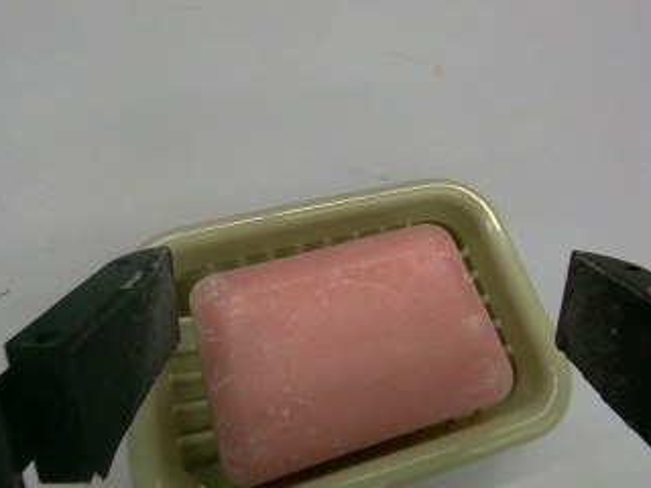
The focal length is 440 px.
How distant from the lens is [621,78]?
9.04 inches

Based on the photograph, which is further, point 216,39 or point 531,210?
point 216,39

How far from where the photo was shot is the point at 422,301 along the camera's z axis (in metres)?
0.117

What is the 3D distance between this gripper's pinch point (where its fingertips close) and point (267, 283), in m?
0.025

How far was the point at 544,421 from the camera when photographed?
119 millimetres

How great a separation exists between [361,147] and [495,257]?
0.080 metres

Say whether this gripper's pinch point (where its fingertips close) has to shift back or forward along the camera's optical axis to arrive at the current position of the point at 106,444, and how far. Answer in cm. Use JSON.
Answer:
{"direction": "back", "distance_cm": 4.6}

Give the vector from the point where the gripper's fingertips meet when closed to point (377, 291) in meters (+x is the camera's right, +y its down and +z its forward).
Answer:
(0.005, 0.005, 0.003)

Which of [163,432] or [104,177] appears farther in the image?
[104,177]

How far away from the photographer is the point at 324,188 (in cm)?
18.4

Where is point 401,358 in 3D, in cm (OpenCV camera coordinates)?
(1.9, 2.9, 11.1)

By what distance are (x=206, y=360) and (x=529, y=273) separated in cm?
13.0

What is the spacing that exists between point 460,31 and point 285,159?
12.6cm

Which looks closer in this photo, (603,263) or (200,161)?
(603,263)

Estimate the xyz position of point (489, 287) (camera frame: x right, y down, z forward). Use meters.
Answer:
(0.054, 0.014, 0.145)

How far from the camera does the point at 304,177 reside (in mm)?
185

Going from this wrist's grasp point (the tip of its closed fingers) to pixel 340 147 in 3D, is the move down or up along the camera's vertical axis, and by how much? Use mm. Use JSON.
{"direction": "up", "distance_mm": 50}

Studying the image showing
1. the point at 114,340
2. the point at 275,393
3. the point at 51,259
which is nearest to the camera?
the point at 114,340

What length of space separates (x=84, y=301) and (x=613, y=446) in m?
0.169

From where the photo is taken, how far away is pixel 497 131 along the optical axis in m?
0.206

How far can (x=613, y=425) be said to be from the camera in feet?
0.500

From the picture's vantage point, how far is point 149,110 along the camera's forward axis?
0.633ft

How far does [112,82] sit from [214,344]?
14.9 centimetres

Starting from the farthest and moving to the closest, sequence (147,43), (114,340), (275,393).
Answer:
(147,43) > (275,393) > (114,340)

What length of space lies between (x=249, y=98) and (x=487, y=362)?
0.497 ft

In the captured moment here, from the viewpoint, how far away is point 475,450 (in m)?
0.115

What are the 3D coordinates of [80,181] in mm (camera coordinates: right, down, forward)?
(-98, -25, 175)
